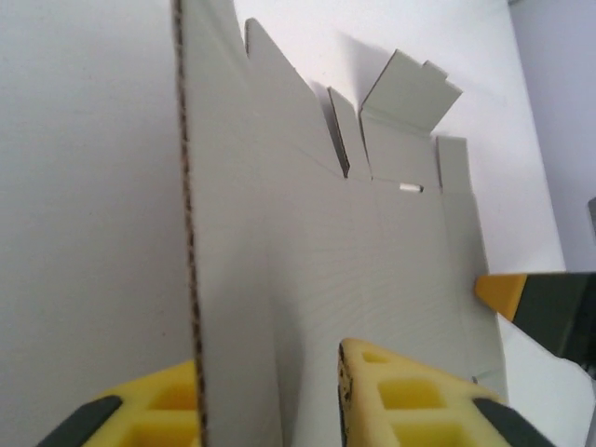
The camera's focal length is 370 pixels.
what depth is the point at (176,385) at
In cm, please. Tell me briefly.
The point at (176,385) lies at roughly 7.0 cm from the camera.

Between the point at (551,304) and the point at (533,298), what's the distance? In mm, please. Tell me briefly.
As the crow flies, the point at (551,304) to the point at (533,298) is 12 mm.

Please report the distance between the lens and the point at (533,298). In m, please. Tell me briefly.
The z-distance from the camera to the point at (533,298) is 0.262 m.

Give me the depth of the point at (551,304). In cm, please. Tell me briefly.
The distance between the lens and the point at (551,304) is 25.4 cm.

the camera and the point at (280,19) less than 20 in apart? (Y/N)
Y

